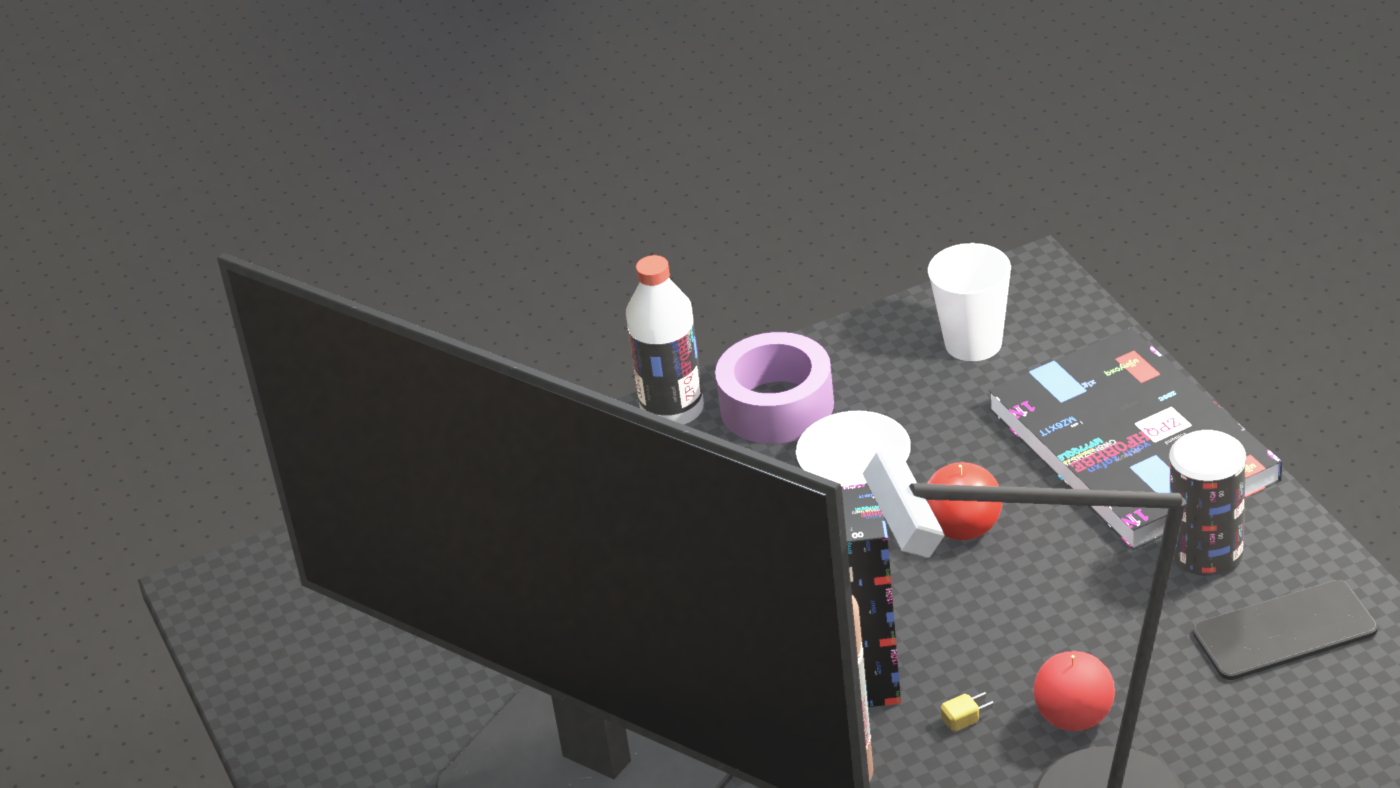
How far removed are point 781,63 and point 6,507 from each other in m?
1.447

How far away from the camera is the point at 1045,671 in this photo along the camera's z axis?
8.096 ft

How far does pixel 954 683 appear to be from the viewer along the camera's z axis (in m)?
2.544

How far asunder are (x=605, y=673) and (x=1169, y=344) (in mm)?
1860

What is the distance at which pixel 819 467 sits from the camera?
2.771 metres

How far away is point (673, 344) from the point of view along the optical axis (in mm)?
2785

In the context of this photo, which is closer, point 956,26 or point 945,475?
point 945,475

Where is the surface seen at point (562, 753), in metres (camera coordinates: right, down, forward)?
(-0.118, 0.309, 2.508)

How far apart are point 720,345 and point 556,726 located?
166.6 centimetres

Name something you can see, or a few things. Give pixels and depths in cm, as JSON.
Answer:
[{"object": "phone", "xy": [1284, 629], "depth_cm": 254.2}]

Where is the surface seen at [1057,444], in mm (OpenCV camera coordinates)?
(335, 47, 2734)

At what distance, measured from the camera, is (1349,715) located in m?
2.469

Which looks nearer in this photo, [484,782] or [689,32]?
[484,782]

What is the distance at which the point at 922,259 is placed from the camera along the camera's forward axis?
13.991 ft

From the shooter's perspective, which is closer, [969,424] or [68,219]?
[969,424]

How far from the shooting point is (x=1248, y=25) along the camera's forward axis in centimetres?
464.6

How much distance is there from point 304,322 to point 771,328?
1895 millimetres

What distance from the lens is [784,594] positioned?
2166 mm
